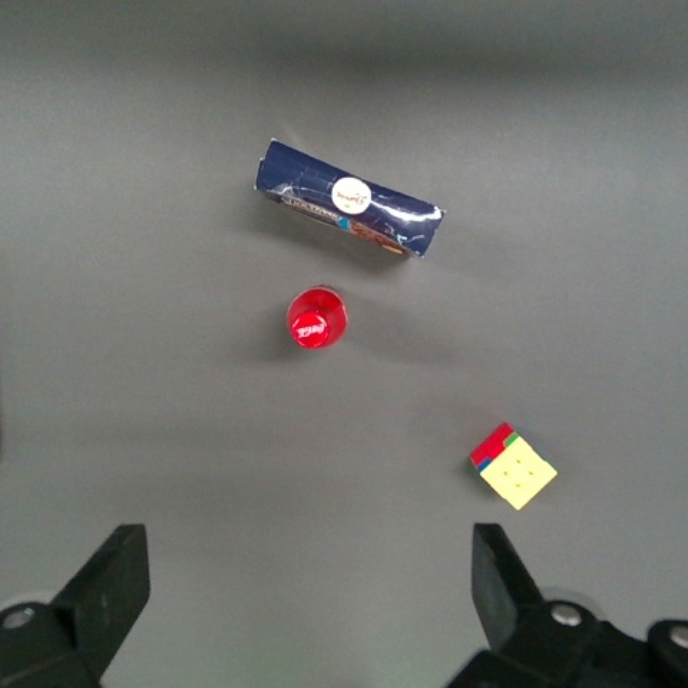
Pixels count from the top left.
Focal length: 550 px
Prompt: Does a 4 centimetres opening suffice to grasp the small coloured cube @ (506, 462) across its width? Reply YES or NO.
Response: NO

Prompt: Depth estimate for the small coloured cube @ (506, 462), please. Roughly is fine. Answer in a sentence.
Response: In this image, the depth of the small coloured cube @ (506, 462) is roughly 56 centimetres.

